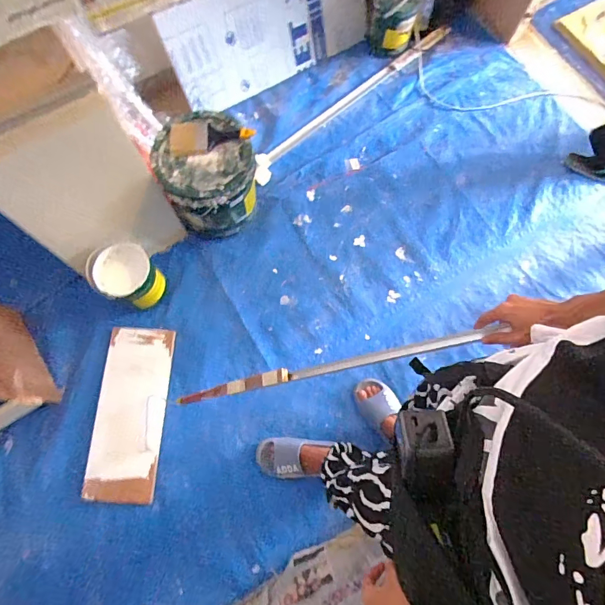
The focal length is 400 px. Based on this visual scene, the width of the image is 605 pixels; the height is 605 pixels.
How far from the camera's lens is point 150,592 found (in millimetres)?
1214

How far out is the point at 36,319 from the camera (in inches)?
51.66

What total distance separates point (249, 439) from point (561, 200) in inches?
58.99

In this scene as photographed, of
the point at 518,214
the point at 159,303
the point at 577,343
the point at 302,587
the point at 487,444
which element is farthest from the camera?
the point at 518,214

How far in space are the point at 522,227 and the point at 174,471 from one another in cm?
154.8

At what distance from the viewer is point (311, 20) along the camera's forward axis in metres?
1.65

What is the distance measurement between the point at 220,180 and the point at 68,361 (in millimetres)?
825

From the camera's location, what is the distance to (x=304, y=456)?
50.26 inches

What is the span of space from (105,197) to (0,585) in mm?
1217

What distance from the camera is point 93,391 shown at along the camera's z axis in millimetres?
1457

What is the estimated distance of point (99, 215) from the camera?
4.120 feet

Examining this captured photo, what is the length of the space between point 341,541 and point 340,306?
0.75 m

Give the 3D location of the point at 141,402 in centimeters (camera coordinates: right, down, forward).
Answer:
(-54.0, 33.4, 135.1)

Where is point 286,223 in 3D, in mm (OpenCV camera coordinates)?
(-59, -302, 1537)

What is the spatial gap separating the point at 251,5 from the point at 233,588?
74.50 inches

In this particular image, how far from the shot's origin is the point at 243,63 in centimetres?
157.6

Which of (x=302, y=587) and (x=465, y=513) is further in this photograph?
(x=302, y=587)

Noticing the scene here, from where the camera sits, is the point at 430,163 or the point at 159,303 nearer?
the point at 159,303

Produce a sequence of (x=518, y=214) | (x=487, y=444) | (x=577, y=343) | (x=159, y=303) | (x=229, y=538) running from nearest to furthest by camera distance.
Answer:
(x=487, y=444) → (x=577, y=343) → (x=229, y=538) → (x=159, y=303) → (x=518, y=214)

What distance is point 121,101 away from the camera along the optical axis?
1.40 meters

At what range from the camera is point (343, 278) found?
1.48 m

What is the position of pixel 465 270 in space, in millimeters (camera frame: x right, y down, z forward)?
(603, -118, 1493)
